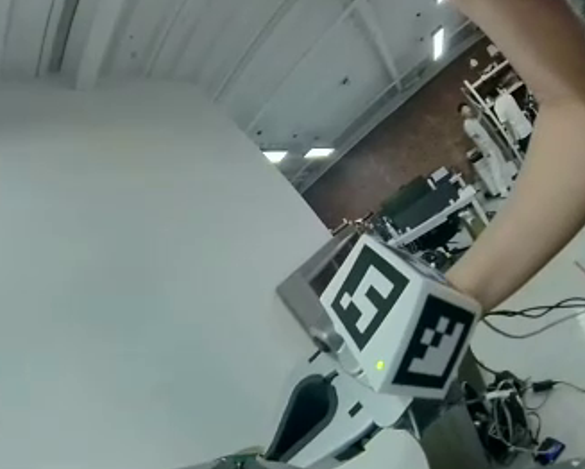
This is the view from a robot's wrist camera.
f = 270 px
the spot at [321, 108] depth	431.9 centimeters
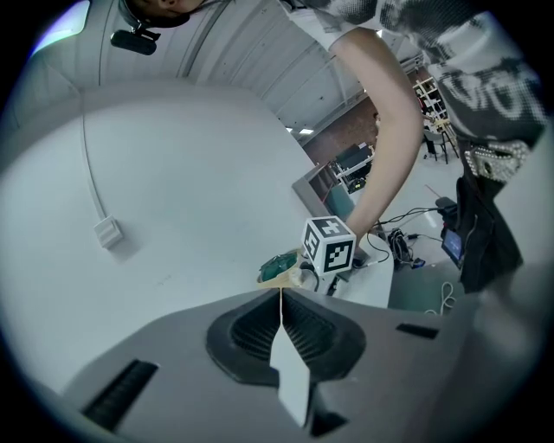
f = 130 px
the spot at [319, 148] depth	514.9 centimeters
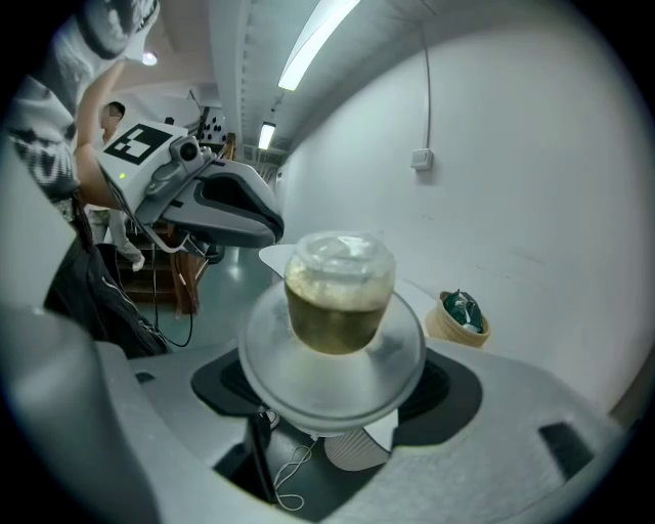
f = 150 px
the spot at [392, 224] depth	81.3 centimeters
